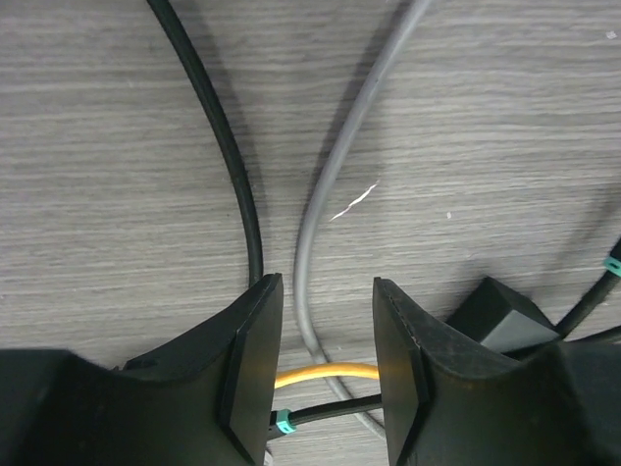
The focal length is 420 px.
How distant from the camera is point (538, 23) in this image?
0.146 m

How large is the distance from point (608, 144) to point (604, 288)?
0.062m

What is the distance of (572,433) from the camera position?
3.1cm

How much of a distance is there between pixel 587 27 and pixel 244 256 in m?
0.159

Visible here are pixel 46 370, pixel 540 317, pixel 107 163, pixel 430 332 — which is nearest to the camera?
pixel 46 370

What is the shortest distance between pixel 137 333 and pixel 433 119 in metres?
0.161

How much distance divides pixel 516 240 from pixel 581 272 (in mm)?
43

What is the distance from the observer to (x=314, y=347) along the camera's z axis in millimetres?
204

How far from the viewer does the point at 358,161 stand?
16.7 centimetres

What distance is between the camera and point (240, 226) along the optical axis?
17.8 centimetres

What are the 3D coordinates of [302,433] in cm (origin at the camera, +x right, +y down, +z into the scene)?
(-0.4, 11.4, 24.2)

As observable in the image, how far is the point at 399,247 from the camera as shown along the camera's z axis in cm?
18.7

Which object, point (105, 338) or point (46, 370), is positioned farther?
point (105, 338)

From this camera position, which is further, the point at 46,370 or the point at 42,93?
the point at 42,93

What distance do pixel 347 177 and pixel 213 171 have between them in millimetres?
53

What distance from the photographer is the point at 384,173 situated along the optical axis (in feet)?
0.557

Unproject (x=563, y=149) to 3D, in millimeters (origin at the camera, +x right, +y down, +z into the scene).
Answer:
(105, -35, 169)

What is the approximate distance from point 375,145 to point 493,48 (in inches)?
2.16

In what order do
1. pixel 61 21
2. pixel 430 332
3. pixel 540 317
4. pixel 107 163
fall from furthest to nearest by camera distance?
pixel 540 317
pixel 107 163
pixel 61 21
pixel 430 332

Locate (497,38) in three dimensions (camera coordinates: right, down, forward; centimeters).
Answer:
(6.7, -7.0, 14.8)

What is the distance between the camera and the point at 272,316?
125 mm

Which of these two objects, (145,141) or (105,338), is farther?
(105,338)

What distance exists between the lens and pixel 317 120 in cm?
15.8
